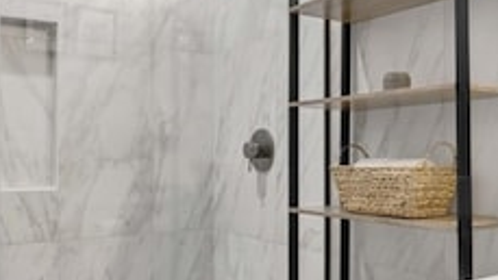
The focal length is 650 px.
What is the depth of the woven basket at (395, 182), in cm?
158.7
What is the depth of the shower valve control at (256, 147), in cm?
221.7
